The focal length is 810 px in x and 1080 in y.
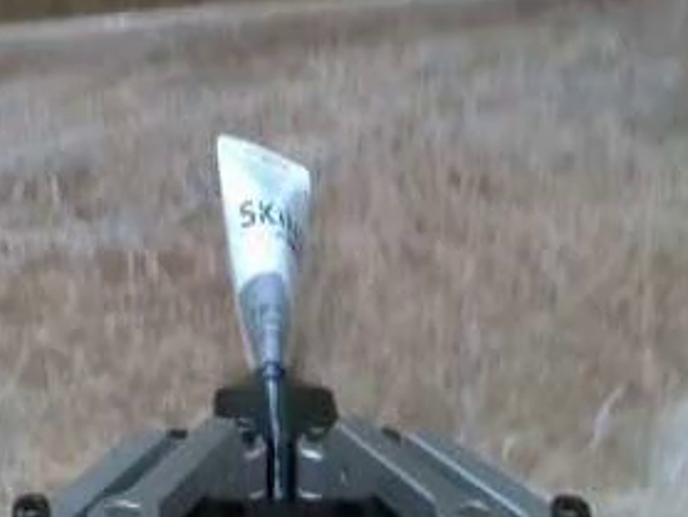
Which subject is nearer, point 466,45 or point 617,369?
point 617,369

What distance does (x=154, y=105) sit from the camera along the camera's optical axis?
0.395 metres

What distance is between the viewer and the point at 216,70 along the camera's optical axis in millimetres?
421

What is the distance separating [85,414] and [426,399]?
0.114 meters

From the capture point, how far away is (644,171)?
386 mm

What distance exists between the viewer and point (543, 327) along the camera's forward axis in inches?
12.23

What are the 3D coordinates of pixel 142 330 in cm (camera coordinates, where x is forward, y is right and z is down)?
(29.0, -7.4, 2.0)

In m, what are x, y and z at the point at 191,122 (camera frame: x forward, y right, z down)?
(0.385, -0.075, -0.050)

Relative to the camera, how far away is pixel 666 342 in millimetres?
312

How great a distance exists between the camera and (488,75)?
43.9cm

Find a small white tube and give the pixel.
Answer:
[263, 233]

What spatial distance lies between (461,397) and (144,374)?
108 mm

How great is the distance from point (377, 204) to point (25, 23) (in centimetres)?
22.6

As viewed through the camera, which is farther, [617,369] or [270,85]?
[270,85]

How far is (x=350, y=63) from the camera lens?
43.7 cm

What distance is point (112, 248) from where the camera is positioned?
318 mm

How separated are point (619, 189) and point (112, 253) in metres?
0.223
